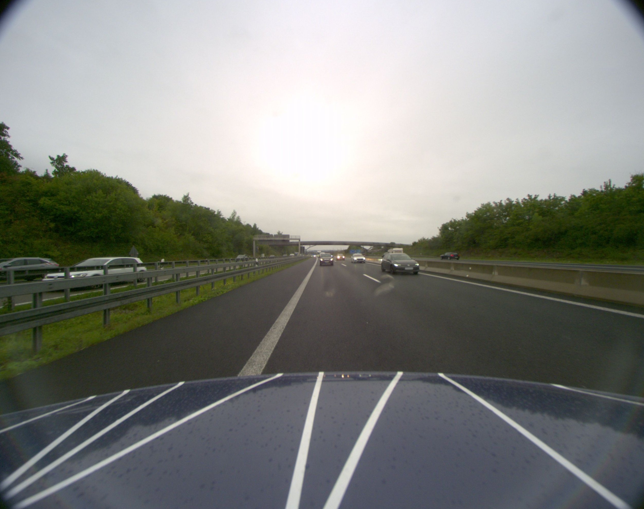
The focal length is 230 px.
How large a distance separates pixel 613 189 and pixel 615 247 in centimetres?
1588

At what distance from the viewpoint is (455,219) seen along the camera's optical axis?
5974 cm

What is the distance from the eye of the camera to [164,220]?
161 ft

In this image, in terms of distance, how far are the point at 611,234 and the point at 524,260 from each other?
7.96 meters

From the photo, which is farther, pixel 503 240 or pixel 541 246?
pixel 503 240

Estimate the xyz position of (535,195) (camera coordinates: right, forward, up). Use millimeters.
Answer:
(34636, 37954, 9522)

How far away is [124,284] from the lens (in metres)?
5.68

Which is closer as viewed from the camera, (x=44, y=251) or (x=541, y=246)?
(x=44, y=251)

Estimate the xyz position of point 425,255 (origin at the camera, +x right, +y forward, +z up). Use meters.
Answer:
(26.98, 61.02, -0.31)

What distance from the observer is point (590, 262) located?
25608 mm

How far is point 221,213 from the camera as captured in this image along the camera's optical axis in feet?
216

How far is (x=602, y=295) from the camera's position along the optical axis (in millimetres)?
6537

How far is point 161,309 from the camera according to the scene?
774 cm

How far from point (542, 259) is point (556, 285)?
31.8 meters

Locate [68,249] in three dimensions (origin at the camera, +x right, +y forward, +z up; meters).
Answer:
(-28.70, 26.29, 0.60)

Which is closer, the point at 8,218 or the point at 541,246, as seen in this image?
the point at 8,218

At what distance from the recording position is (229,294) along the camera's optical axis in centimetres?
1042

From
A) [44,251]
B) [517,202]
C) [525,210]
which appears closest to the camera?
[44,251]

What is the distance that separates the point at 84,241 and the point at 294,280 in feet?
104

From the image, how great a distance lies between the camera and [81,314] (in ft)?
15.0

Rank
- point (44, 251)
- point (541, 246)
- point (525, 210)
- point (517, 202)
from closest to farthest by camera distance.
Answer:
point (44, 251) → point (541, 246) → point (525, 210) → point (517, 202)

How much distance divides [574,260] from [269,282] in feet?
116

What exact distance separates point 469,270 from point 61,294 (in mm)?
15092
